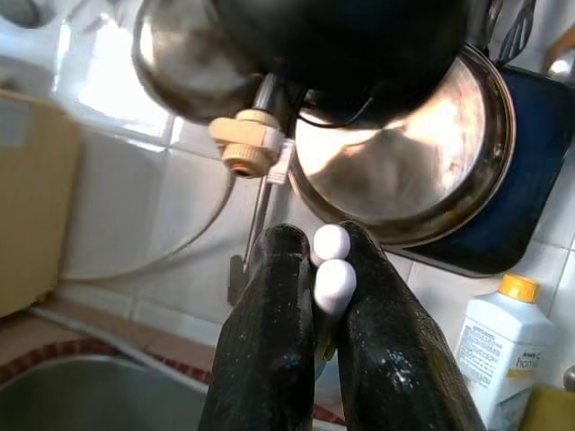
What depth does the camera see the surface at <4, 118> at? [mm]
385 mm
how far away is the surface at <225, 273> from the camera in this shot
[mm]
532 mm
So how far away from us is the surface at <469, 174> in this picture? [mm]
387 mm
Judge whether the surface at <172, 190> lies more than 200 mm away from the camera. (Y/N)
Y
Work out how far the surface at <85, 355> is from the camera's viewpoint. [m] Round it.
0.46 m
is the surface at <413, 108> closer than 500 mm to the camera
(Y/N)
Y
